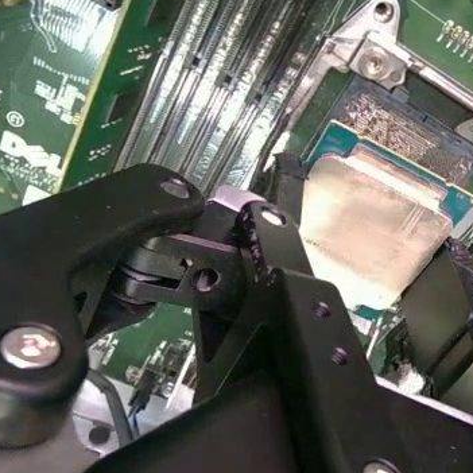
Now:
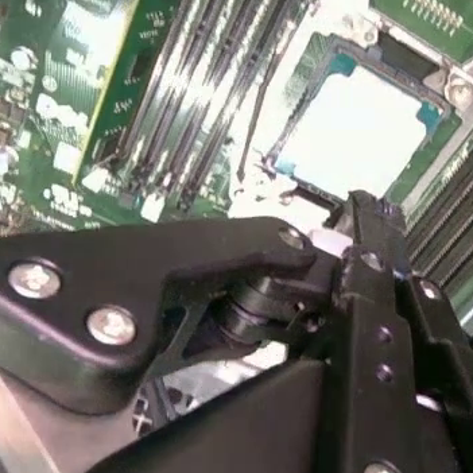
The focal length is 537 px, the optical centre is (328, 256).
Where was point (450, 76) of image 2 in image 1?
out of view
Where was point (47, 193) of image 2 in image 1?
hidden
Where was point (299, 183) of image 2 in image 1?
hidden
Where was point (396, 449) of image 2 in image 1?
on the gripper
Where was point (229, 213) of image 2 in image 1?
hidden
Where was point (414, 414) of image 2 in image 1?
on the gripper
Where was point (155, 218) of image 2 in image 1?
hidden
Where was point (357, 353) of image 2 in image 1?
on the gripper
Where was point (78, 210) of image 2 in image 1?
hidden
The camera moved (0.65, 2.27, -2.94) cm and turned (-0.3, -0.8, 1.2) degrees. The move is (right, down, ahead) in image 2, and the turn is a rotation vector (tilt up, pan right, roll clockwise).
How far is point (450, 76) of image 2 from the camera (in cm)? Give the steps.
Same point in image 1: out of view, so can't triangulate
Estimated depth ≈ 19.3 cm
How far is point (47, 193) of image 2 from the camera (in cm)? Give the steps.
Same point in image 1: hidden, so can't triangulate
Estimated depth ≈ 22.8 cm
